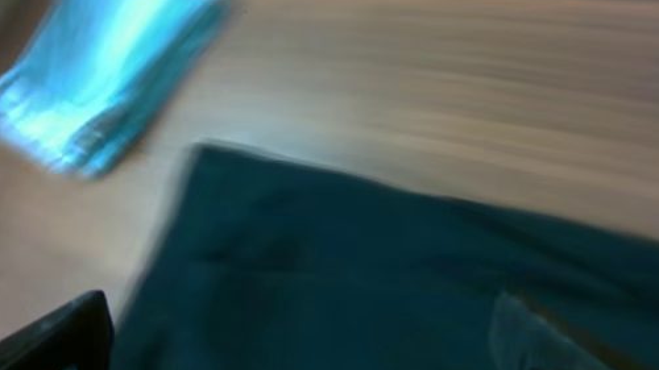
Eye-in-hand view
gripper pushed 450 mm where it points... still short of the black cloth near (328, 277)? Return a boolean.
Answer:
False
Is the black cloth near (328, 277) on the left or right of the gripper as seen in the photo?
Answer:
Right.
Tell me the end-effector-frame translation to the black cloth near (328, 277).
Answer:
Right 13 mm, down 168 mm and forward 211 mm.
